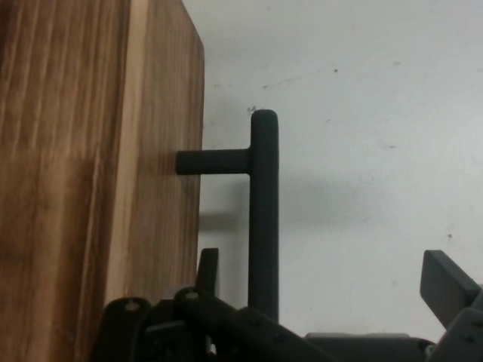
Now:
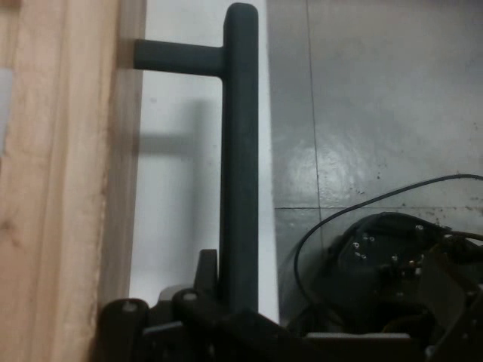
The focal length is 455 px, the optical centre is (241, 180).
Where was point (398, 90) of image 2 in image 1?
out of view
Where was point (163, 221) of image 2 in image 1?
out of view
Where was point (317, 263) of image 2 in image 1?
out of view
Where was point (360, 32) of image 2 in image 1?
out of view
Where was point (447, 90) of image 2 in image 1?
out of view
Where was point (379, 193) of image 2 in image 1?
out of view
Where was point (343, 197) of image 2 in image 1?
out of view
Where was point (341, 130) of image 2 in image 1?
out of view
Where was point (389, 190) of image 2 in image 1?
out of view
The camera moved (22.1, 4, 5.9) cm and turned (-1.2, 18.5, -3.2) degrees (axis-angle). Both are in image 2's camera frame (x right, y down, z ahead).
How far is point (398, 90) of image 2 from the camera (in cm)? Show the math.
In image 1: out of view, so can't triangulate
Estimated depth: about 93.3 cm
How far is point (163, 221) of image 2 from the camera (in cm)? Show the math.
In image 1: out of view, so can't triangulate
Estimated depth: about 24.9 cm
